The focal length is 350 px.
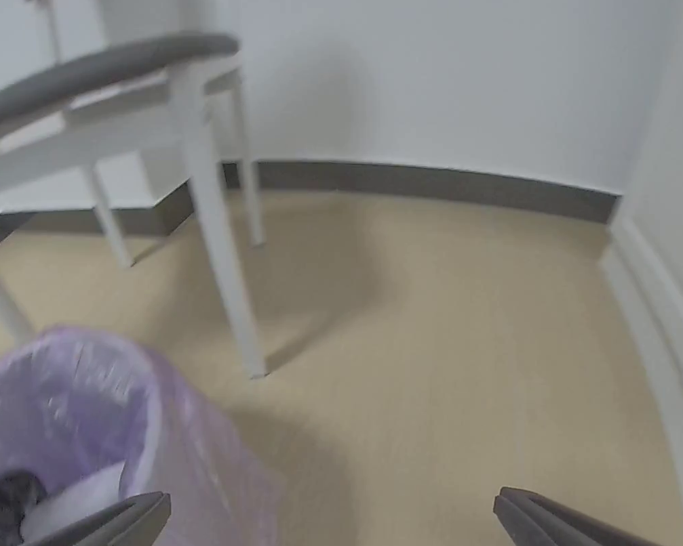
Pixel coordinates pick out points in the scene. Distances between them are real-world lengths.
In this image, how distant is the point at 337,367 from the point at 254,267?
31.7 centimetres

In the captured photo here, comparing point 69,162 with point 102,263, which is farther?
point 102,263

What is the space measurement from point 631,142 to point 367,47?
685 millimetres

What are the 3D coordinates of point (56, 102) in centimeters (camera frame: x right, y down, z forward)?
(-23.6, -15.3, 23.3)

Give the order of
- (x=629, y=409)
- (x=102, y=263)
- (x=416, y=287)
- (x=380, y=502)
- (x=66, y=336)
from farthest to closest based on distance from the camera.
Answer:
1. (x=102, y=263)
2. (x=416, y=287)
3. (x=629, y=409)
4. (x=380, y=502)
5. (x=66, y=336)

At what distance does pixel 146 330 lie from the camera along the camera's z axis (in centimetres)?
58.8

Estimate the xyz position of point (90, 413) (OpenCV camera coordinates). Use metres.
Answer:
(-0.223, 0.118, 0.251)

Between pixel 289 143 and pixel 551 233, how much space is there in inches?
28.63

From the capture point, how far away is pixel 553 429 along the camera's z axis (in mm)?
415

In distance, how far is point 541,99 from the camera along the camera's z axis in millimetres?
739

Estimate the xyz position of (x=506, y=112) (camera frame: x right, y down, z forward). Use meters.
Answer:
(0.396, -0.394, 0.782)

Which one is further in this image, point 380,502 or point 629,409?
point 629,409

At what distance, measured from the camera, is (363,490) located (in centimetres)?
36.7

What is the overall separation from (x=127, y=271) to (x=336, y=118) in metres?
0.641

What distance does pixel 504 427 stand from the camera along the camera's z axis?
424 mm

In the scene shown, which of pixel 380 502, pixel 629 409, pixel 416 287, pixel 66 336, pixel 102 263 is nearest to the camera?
pixel 66 336

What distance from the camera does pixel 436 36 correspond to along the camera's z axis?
72.0 centimetres

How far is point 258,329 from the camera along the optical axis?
1.919 ft

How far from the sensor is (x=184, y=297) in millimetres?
663

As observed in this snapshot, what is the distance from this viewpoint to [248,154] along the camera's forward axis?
680 millimetres

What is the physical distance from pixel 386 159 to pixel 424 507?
817 mm

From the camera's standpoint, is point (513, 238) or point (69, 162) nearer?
point (69, 162)

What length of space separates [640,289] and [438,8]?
70.7 centimetres
